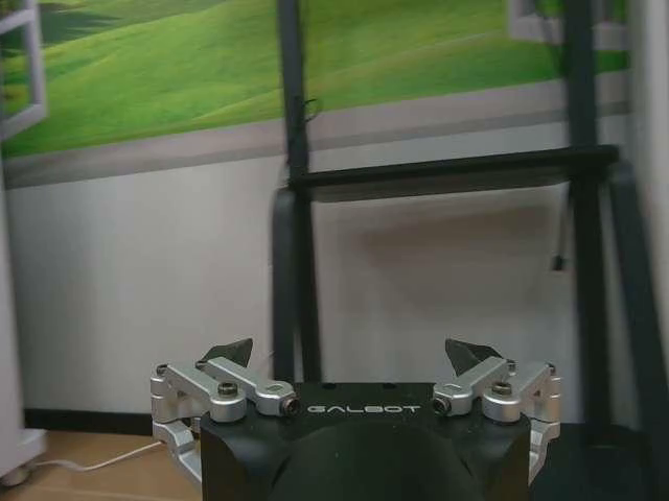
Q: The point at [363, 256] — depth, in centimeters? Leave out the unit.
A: 92.4
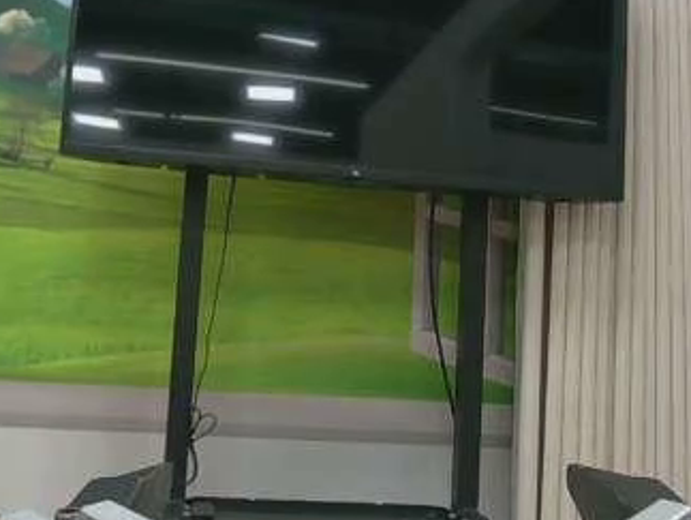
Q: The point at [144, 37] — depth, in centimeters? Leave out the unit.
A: 138.0
